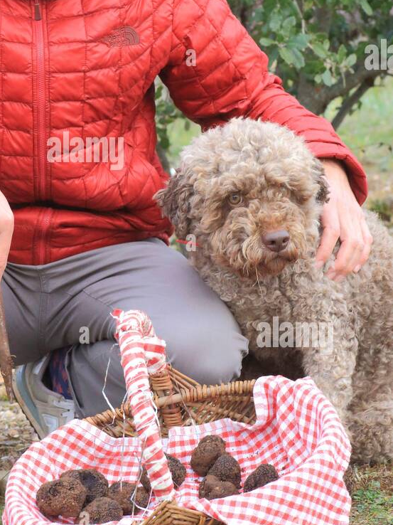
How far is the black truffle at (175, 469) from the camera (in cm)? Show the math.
Edge pixels: (167, 455), (178, 488)
Actual span ≈ 9.7 cm
Span in the image = √((178 - 167)² + (488 - 455)²) = 35 px
Focal length ≈ 1040 px
Depth = focal length × actual span / span in the image = 1040 × 9.7 / 35 = 288.2 cm
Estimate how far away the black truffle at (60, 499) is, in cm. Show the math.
Edge pixels: (35, 499), (85, 499)
Actual span ≈ 13.0 cm
Span in the image = 85 - 35 = 50 px
Depth = focal length × actual span / span in the image = 1040 × 13.0 / 50 = 270.4 cm
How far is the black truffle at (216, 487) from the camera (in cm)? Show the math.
Edge pixels: (198, 489), (239, 489)
Actual span ≈ 10.7 cm
Span in the image = 239 - 198 = 41 px
Depth = focal length × actual span / span in the image = 1040 × 10.7 / 41 = 271.4 cm
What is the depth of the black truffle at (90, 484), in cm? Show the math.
Edge pixels: (67, 471), (94, 500)
Actual span ≈ 10.7 cm
Span in the image = √((94 - 67)² + (500 - 471)²) = 40 px
Depth = focal length × actual span / span in the image = 1040 × 10.7 / 40 = 278.2 cm
